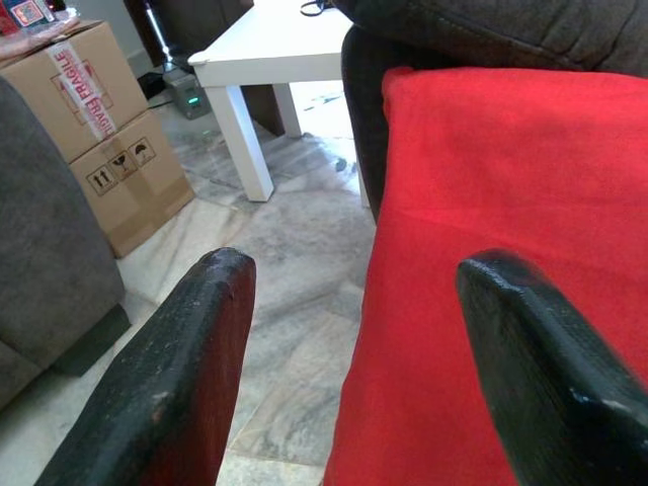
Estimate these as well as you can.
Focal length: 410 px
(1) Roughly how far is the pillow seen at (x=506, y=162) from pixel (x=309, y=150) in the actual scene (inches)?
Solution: approximately 34.2 inches
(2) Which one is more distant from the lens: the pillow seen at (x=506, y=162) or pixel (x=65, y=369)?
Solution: pixel (x=65, y=369)
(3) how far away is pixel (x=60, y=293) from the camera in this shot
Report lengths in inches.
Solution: approximately 24.1 inches
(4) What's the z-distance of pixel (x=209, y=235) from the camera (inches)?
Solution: approximately 36.3 inches
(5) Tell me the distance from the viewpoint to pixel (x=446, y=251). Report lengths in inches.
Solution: approximately 10.7 inches
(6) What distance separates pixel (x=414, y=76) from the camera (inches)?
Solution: approximately 12.1 inches
